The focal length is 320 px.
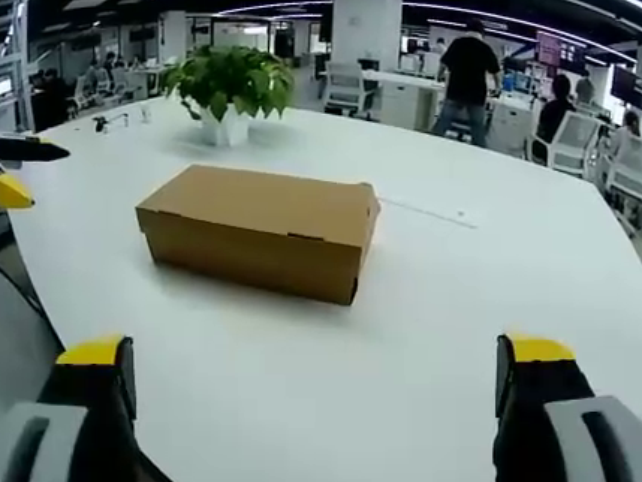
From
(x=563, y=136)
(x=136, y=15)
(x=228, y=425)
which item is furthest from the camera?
(x=136, y=15)

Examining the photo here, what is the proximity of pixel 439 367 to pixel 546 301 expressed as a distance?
222 mm

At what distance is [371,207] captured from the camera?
0.406 metres

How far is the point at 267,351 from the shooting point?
1.044 feet

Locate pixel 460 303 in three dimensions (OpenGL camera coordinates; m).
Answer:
(0.182, -0.086, -0.382)

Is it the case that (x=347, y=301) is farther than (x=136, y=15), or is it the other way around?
(x=136, y=15)

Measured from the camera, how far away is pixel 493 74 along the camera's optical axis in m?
2.146

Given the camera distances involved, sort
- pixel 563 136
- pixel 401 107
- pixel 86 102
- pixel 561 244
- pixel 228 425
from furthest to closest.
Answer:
1. pixel 86 102
2. pixel 401 107
3. pixel 563 136
4. pixel 561 244
5. pixel 228 425

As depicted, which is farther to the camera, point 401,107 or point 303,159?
point 401,107

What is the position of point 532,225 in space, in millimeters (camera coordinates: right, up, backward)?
(441, 19, -553)

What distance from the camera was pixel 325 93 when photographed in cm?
338.9

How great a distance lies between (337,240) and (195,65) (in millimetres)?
643

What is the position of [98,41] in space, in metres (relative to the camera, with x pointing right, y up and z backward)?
(-4.663, 3.970, -4.305)

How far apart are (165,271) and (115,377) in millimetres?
364

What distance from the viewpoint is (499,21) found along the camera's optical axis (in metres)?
4.400

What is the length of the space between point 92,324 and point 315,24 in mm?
6357

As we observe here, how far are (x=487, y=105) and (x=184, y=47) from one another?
604.2 centimetres

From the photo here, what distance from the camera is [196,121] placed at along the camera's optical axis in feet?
3.570

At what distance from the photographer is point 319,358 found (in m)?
0.313

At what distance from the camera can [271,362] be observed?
305 mm

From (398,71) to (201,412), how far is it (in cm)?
592.9

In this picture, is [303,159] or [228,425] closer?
[228,425]

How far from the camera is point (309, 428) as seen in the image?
247 millimetres
